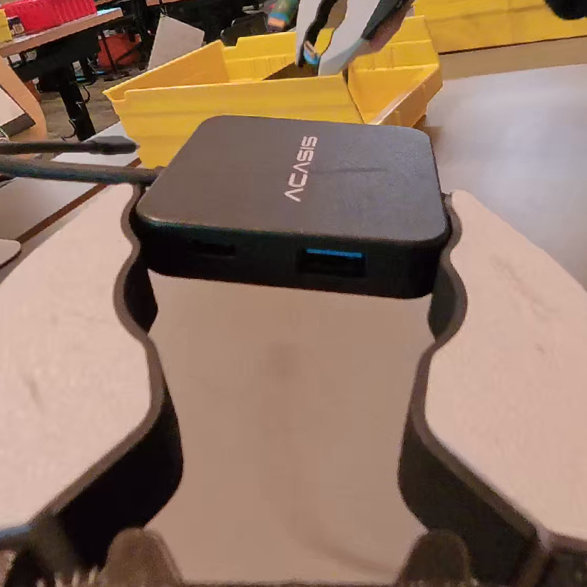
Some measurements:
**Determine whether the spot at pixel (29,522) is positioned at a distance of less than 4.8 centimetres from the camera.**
No

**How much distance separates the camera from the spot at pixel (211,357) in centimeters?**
Around 35.3 centimetres

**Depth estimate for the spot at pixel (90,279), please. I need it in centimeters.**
Around 9.6 centimetres

